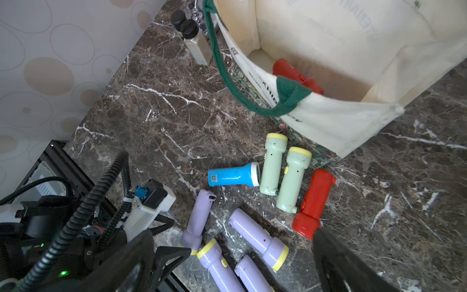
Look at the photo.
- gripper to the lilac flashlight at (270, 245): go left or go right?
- Right.
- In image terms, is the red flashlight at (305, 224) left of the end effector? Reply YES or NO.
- NO.
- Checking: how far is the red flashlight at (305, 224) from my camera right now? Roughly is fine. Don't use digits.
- Thirty centimetres.
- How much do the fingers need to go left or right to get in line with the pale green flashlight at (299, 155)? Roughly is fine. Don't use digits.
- Thirteen centimetres to the right.
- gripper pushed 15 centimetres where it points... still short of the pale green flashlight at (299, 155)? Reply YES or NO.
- YES.
